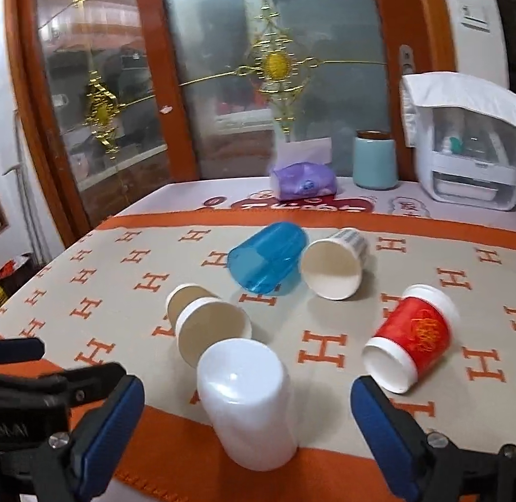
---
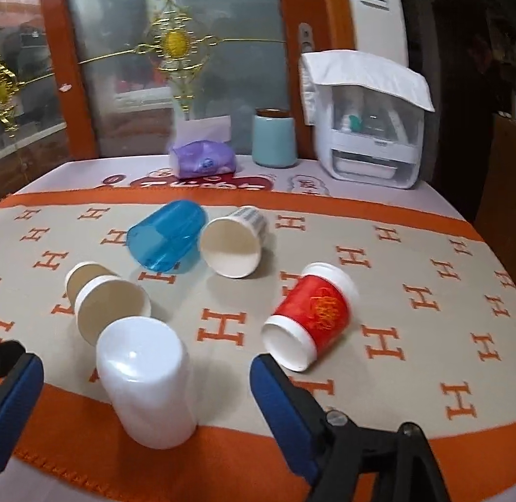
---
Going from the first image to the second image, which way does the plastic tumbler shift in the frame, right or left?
Left
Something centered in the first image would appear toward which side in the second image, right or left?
Left
